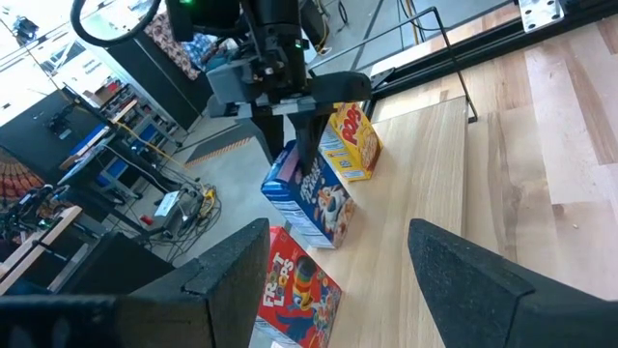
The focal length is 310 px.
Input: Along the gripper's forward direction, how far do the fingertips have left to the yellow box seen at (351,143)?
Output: About 12.1 inches.
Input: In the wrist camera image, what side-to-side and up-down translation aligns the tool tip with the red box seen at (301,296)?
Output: Left by 0.8 inches, then down by 5.7 inches.
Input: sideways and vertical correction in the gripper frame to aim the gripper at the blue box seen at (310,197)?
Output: Left by 0.5 inches, then down by 3.5 inches.
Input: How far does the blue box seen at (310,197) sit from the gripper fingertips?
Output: About 9.7 inches.
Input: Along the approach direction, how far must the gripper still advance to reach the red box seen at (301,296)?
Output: About 5.4 inches.
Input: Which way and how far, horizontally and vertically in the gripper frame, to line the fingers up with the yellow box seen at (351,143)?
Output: Right by 1.6 inches, then down by 1.7 inches.
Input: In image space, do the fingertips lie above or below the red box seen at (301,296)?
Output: Above.
